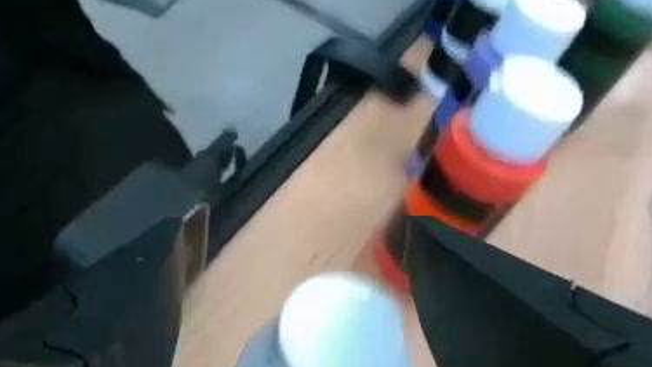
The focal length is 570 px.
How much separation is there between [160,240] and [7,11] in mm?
516

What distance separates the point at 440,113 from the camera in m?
0.263

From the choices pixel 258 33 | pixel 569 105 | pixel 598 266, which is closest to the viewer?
pixel 569 105

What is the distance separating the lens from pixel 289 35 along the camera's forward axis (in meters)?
1.764

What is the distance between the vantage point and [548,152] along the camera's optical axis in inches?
7.36

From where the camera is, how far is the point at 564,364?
0.223 feet

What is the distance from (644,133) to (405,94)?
14.8 centimetres

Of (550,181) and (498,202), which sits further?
(550,181)

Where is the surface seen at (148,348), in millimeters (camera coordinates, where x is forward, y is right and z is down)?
(79, -25, 24)

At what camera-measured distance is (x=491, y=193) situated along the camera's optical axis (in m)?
0.192

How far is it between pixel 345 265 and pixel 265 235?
0.113 feet

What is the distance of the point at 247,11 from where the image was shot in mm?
1787

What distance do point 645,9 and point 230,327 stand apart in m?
0.245

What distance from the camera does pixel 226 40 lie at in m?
1.665

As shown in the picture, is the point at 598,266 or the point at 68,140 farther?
the point at 68,140

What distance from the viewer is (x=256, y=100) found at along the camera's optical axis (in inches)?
60.29

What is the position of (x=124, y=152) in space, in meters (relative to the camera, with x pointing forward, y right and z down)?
(0.550, -0.205, -0.031)
